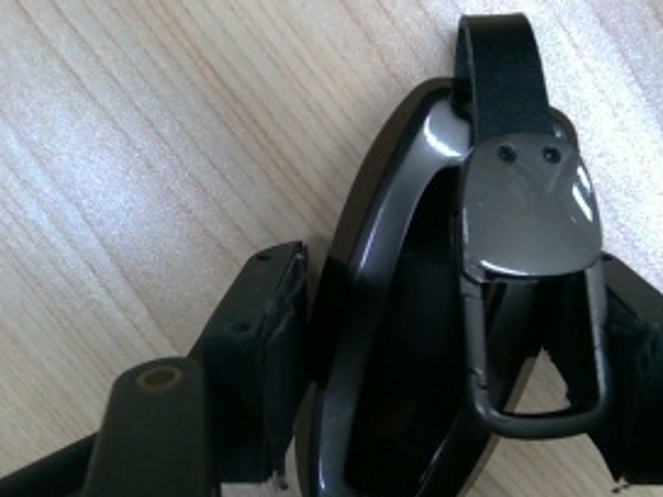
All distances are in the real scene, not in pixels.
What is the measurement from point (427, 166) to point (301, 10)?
4.5cm

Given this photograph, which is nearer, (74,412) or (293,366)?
(293,366)

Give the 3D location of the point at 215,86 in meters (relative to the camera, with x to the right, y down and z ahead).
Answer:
(-0.022, -0.031, 0.105)

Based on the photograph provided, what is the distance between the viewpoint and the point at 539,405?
108mm

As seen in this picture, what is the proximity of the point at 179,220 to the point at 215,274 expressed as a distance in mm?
13

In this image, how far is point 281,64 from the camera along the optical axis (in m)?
0.103

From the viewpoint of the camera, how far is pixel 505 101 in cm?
7.1

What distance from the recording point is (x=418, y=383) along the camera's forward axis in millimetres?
83

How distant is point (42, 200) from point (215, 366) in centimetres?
6.9

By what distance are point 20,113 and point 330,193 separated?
64 mm

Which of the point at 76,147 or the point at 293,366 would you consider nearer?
the point at 293,366

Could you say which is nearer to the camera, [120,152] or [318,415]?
[318,415]

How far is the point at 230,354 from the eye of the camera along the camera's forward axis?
0.068m

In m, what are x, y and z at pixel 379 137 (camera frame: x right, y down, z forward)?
(0.008, -0.017, 0.082)

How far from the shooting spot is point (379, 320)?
0.081 m

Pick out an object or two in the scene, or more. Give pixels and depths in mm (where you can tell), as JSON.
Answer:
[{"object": "black strap", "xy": [498, 69], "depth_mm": 72}, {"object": "dark glossy key fob", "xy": [391, 325], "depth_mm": 82}, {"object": "metal clip", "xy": [537, 325]}]

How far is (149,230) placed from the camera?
0.370ft

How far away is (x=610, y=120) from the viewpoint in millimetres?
96
